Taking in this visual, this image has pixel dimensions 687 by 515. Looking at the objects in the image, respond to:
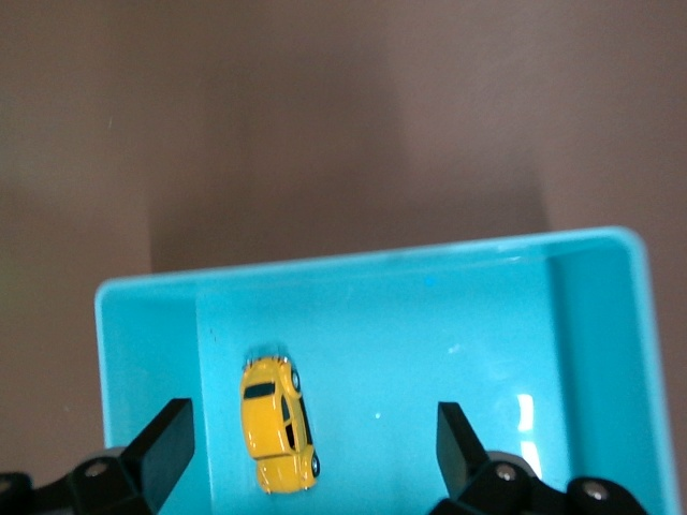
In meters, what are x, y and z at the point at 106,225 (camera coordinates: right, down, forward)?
(-0.227, -0.032, 0.392)

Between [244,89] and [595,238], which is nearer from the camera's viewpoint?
[595,238]

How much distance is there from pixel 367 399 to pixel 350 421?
0.076 ft

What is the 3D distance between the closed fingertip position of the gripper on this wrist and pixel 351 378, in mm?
177

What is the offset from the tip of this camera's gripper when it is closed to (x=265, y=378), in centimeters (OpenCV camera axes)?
(-5.2, 3.3, 16.0)

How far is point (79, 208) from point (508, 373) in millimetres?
412

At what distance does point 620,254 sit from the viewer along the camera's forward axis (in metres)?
0.216

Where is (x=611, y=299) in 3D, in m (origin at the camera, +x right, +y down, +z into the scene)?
(0.150, 0.023, 0.233)

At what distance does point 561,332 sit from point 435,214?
127 mm

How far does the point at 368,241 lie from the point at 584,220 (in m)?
0.162

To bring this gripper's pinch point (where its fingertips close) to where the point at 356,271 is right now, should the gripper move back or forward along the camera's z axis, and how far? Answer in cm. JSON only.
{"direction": "forward", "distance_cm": 15.6}

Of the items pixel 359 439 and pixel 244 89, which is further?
pixel 244 89

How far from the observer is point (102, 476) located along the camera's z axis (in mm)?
103

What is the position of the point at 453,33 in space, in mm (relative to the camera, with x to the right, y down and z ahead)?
(85, -179, 327)

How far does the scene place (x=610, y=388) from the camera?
249 millimetres

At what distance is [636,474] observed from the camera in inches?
9.09

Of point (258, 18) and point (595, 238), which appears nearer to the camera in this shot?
point (595, 238)

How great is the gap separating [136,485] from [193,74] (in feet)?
1.179

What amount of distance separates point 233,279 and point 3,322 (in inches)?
11.62

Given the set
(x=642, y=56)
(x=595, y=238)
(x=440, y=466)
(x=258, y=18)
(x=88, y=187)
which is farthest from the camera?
(x=88, y=187)

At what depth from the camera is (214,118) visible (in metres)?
0.370

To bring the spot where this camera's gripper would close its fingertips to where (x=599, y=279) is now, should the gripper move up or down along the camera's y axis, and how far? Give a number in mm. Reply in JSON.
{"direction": "up", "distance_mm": 48}

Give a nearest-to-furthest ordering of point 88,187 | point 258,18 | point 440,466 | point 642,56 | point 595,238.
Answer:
1. point 440,466
2. point 595,238
3. point 642,56
4. point 258,18
5. point 88,187

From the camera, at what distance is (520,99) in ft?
1.035

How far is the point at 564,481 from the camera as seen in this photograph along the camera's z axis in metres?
0.301

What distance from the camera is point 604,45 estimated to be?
304mm

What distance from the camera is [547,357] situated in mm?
306
